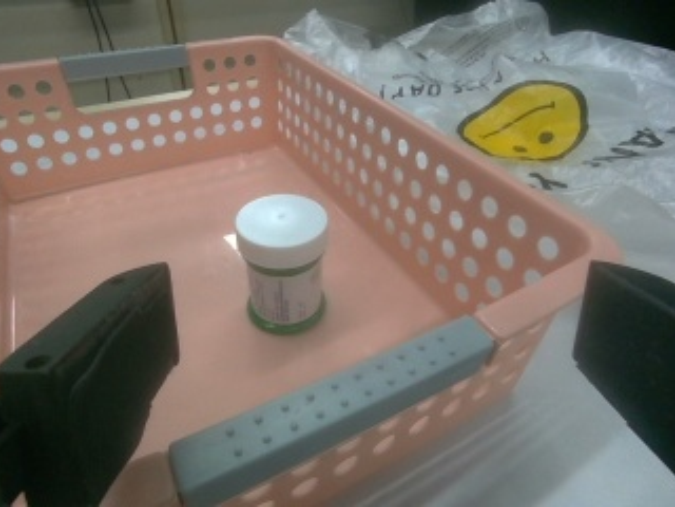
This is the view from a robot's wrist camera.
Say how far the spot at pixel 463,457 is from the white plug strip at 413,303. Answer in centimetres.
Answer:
White plug strip not found.
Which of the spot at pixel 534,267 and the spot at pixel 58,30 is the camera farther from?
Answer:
spot at pixel 58,30
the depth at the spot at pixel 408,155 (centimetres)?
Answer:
22.6
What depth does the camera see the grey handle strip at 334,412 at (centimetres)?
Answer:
9.9
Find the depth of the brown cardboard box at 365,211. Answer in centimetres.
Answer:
Brown cardboard box not visible.
